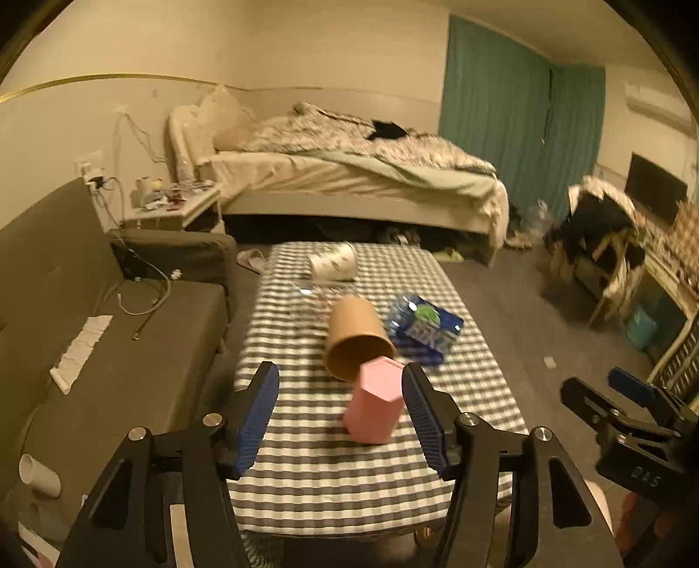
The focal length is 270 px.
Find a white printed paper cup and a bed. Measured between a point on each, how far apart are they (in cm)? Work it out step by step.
White printed paper cup: pixel (334, 262), depth ≈ 48.2 cm
Bed: pixel (350, 184), depth ≈ 140.9 cm
Gap in the image plane ≈ 58.3 cm
Depth gap = 140.9 - 48.2 = 92.7 cm
Straight-line distance = √(gap in the image plane² + depth gap²) = √(58.3² + 92.7²) = 109.5 cm
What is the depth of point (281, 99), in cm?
220.8
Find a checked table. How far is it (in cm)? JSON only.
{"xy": [306, 472], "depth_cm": 24.4}
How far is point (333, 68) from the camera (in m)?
2.012
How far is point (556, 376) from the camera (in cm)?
95.3
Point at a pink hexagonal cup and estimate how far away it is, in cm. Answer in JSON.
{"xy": [374, 402], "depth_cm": 23.3}
